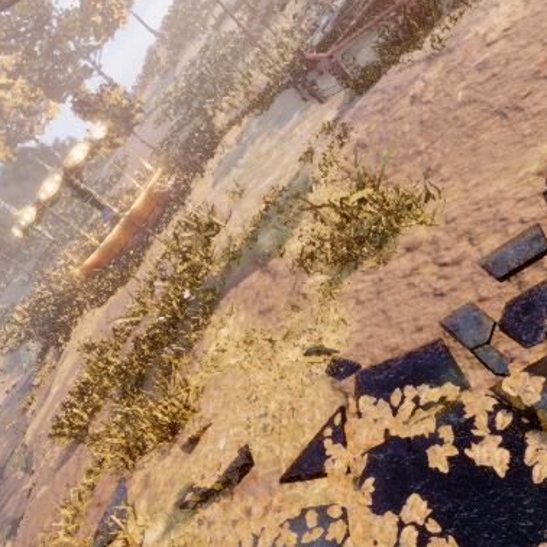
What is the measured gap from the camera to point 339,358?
215 inches

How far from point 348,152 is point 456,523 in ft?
24.1

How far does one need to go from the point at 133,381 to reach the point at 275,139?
943cm

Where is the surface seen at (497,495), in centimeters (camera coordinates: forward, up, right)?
(312, -155, 156)

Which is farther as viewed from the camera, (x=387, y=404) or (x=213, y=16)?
(x=213, y=16)

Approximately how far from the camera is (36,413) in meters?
18.4

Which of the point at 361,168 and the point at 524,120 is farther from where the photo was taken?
the point at 361,168

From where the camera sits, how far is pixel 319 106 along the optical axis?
45.7ft

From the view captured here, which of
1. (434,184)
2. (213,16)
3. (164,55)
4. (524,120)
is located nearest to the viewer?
(524,120)

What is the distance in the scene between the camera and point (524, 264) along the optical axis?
4209 millimetres

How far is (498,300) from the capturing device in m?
4.30

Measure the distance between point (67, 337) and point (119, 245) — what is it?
583 centimetres

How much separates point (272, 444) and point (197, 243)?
7383 mm

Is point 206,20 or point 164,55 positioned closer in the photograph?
point 206,20

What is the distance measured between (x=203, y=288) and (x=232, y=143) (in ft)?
44.6

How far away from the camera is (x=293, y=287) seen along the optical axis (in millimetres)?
7402

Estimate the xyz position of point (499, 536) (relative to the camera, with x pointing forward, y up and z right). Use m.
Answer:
(2.98, -1.75, 1.51)

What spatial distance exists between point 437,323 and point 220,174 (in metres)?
15.6

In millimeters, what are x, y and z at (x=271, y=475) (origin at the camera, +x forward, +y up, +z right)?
(5096, -2268, -19)

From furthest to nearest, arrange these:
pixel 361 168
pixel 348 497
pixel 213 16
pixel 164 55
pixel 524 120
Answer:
pixel 164 55 → pixel 213 16 → pixel 361 168 → pixel 524 120 → pixel 348 497

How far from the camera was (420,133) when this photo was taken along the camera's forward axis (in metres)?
7.41

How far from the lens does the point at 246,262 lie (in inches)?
377

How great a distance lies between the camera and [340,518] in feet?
13.2
